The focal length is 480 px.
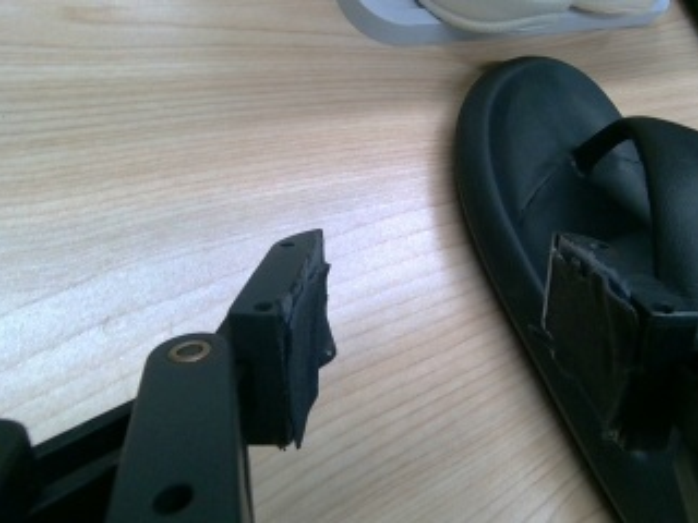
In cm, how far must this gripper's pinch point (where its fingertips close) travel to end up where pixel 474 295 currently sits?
8.0

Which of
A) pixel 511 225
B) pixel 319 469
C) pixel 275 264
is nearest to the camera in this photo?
pixel 275 264

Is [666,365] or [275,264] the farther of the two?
[275,264]

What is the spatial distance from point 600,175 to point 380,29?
0.119 meters

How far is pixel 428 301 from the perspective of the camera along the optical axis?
17.6 cm

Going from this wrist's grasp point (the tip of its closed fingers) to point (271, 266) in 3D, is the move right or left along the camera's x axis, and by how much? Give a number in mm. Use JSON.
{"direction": "left", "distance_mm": 34}

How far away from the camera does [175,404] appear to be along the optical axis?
6.3cm

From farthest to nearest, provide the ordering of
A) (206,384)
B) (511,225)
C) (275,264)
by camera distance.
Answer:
1. (511,225)
2. (275,264)
3. (206,384)

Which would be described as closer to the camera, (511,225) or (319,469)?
(319,469)

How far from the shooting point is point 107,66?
0.544 ft

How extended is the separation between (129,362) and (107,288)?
23 mm

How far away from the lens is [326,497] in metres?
0.143

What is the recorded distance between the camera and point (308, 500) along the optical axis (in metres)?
0.142

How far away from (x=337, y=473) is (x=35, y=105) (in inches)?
5.78

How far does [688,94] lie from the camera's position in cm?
28.8

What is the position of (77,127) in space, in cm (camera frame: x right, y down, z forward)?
(-8.5, -4.2, 15.6)

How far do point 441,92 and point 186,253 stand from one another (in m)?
0.134

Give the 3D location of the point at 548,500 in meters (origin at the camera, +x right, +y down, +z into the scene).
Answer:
(0.073, 0.087, 0.166)

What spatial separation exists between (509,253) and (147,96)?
0.138 m

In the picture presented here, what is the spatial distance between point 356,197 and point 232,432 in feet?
0.433

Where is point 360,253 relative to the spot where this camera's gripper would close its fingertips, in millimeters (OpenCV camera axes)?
(-15, -5, 64)

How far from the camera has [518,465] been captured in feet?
0.546

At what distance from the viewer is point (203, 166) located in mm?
165

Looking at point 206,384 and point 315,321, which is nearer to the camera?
point 206,384

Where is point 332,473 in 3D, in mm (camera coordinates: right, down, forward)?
(-5, 65, 146)

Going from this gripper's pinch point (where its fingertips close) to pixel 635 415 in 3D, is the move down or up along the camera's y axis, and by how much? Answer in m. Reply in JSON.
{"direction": "down", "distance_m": 0.024}

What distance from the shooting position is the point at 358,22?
20.7cm
